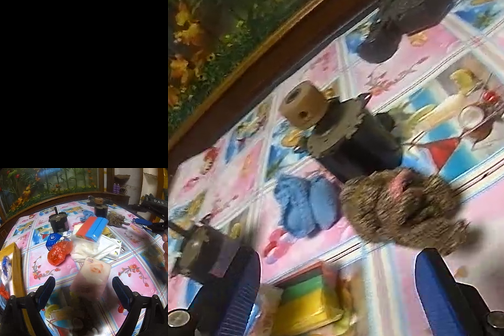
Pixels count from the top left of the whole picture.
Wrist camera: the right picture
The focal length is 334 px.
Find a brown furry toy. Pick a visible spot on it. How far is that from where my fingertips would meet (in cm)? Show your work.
Where the fingertips would meet: pixel (338, 258), depth ≈ 12.9 cm
Brown furry toy: pixel (404, 210), depth ≈ 17.0 cm
Ahead = object depth − fingertip depth = 17.0 − 12.9 = 4.1 cm
Right of the fingertips ≈ 3.5 cm
Down from the fingertips ≈ -1.4 cm
Distance = √(ahead² + right² + down²) = √(4.1² + 3.5² + (-1.4)²) = 5.6 cm
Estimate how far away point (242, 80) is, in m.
1.30
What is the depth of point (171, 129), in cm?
148.5
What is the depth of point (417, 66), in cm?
33.6
